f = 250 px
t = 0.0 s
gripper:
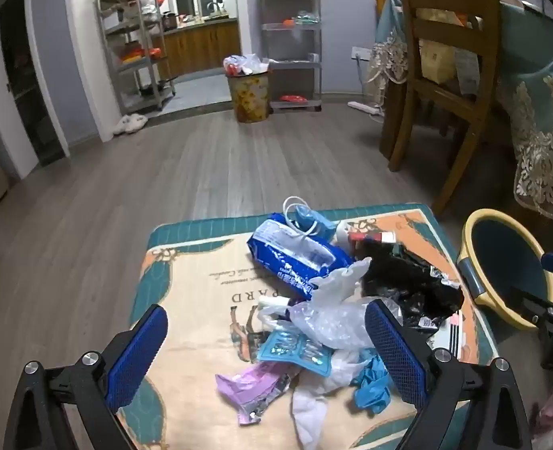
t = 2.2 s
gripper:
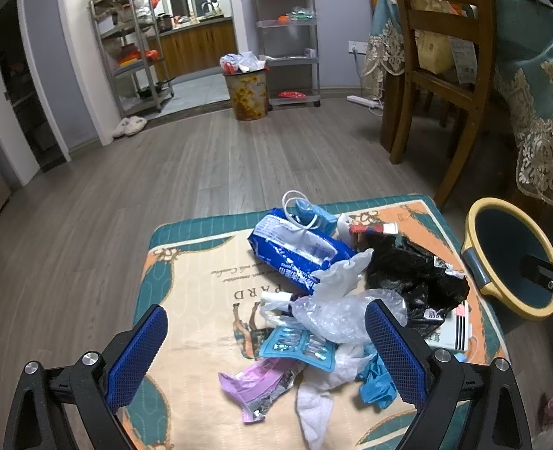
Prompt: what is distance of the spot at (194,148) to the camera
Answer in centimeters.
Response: Roughly 113.6 centimeters from the viewpoint.

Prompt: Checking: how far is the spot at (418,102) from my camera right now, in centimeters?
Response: Close to 146.7 centimeters.

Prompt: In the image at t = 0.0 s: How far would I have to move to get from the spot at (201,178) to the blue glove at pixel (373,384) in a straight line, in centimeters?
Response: Best guess: 90.6 centimeters.

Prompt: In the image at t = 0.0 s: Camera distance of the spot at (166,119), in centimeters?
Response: Its depth is about 155.6 centimeters.

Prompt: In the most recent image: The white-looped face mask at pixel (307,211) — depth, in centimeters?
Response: Somewhere near 31.6 centimeters.

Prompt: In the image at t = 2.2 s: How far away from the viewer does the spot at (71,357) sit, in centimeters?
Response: About 42.3 centimeters.

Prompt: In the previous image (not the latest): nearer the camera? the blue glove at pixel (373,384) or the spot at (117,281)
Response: The blue glove at pixel (373,384), by the look of it.

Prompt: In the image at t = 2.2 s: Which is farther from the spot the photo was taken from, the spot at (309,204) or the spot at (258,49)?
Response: The spot at (258,49) is further.

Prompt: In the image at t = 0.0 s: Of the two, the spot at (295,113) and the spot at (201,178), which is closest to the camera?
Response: the spot at (201,178)

